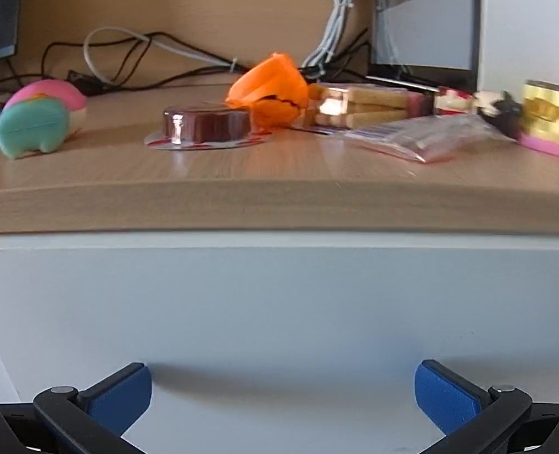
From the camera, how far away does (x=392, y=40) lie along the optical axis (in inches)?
18.79

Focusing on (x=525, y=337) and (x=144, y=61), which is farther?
(x=144, y=61)

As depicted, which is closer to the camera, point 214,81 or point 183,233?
point 183,233

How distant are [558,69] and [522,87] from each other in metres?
0.039

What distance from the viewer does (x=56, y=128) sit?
18.6 centimetres

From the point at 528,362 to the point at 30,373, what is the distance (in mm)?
206

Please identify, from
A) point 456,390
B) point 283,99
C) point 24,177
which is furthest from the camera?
point 283,99

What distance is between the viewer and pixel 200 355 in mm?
136

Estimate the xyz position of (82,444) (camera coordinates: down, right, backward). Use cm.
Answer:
(4.2, -4.0, -6.8)

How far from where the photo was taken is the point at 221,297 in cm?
13.0

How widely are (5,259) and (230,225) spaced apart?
0.278 ft

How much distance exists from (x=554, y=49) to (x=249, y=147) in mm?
248

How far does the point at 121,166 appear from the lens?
147 mm

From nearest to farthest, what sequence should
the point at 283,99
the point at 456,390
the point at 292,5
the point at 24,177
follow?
1. the point at 456,390
2. the point at 24,177
3. the point at 283,99
4. the point at 292,5

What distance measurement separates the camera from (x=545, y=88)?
210 mm

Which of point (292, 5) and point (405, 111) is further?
point (292, 5)

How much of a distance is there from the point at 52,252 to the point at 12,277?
23 mm

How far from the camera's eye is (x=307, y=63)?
25.28 inches

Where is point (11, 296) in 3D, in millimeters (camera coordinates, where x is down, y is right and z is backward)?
(24, -101, -131)

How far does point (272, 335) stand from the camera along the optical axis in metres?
0.134

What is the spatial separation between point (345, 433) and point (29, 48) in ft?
2.580

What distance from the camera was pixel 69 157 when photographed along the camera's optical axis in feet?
0.545

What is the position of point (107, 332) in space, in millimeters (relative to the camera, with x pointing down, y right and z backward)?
(36, -61, -134)
